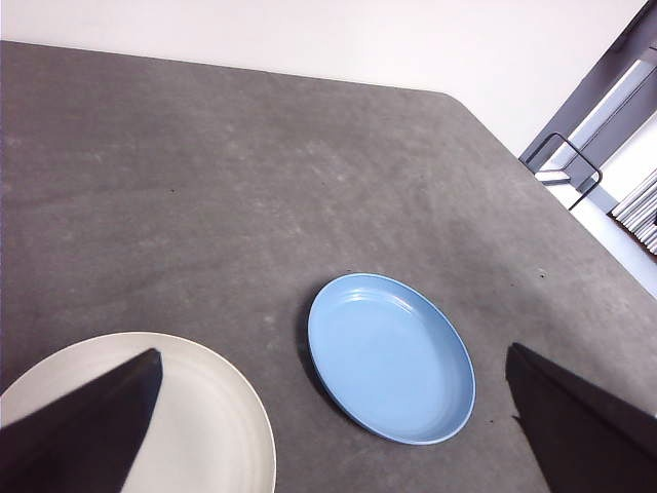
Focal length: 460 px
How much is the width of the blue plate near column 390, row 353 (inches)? 8
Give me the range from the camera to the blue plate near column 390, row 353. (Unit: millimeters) 516
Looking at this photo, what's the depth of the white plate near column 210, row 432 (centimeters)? 38
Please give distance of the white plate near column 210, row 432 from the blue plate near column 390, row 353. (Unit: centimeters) 21
